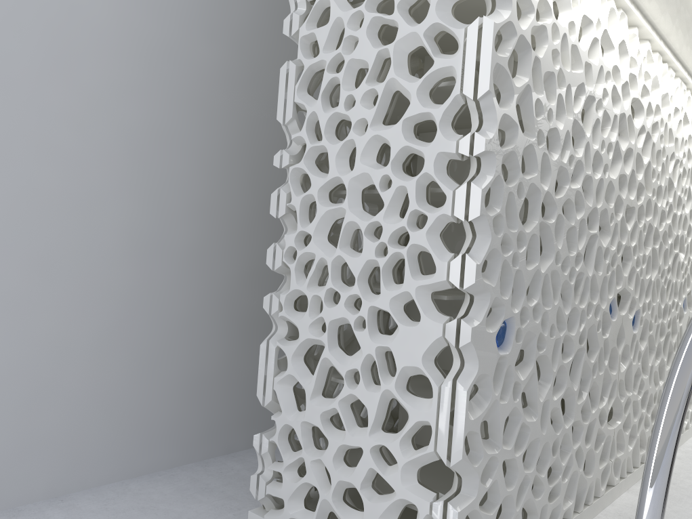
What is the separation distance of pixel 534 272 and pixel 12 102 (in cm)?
282

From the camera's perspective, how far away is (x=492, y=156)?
2.50 m

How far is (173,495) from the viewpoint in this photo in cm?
361

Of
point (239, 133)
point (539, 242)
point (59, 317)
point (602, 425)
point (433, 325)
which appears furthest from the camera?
point (239, 133)

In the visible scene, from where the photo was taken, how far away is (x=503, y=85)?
102 inches

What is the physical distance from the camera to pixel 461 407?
2437 millimetres

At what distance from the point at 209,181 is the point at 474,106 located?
222 cm

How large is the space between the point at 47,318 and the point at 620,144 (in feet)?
11.6

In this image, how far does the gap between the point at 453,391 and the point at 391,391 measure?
29 centimetres

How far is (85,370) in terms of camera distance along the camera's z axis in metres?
3.56

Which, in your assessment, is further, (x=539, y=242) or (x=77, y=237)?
(x=77, y=237)

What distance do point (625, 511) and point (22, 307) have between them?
152 inches

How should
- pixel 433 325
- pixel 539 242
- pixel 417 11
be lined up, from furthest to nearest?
pixel 417 11, pixel 539 242, pixel 433 325

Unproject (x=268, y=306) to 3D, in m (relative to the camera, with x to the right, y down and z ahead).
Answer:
(-0.41, 0.25, 3.21)

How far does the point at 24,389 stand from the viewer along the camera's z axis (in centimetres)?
331

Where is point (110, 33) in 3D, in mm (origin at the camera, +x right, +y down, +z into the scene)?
(-1393, -1339, 3560)

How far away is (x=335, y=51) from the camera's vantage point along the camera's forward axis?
9.77ft

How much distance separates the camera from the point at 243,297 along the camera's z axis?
4439 millimetres

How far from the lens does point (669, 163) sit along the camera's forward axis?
4640mm

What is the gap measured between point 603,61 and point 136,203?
9.49 feet

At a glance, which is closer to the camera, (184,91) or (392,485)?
(392,485)

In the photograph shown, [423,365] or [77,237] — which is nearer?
[423,365]

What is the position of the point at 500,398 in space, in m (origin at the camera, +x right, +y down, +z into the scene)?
(0.70, 0.63, 2.73)
